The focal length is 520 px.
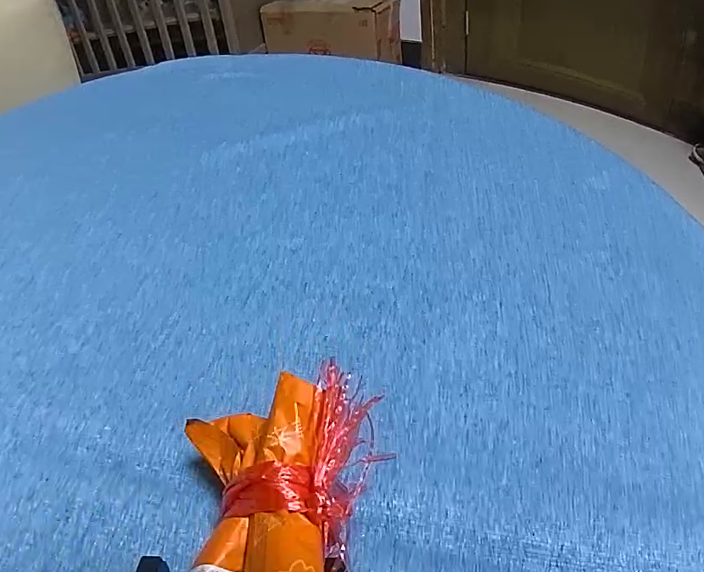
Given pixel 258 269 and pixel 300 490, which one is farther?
pixel 258 269

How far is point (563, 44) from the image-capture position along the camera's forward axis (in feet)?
6.599

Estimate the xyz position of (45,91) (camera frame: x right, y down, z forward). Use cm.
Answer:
(-43.3, -33.2, 66.5)

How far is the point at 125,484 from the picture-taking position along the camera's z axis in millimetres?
141

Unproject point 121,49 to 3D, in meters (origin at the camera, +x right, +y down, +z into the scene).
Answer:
(-0.840, -1.023, 1.834)

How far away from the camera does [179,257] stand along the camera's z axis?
226mm

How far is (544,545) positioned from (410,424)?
5.6 centimetres

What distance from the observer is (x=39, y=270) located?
0.750 feet

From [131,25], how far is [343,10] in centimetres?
79.5

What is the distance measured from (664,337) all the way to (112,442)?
22.0 centimetres

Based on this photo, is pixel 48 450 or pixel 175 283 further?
pixel 175 283

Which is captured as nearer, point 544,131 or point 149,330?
point 149,330

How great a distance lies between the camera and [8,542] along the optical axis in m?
0.122

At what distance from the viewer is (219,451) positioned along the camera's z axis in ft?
0.400

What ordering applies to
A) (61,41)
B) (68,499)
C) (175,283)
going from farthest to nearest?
(61,41) → (175,283) → (68,499)

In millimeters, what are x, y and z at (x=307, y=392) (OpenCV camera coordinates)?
(-11, 26, 128)

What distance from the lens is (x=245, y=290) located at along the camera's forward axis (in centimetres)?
20.7

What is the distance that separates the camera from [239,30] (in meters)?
1.762

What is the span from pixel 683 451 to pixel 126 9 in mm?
2157

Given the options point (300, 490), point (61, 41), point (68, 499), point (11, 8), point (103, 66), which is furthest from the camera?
point (103, 66)

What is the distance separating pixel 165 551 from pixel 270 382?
0.067 m

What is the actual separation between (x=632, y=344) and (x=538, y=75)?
232.8 centimetres

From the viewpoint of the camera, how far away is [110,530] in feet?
0.422
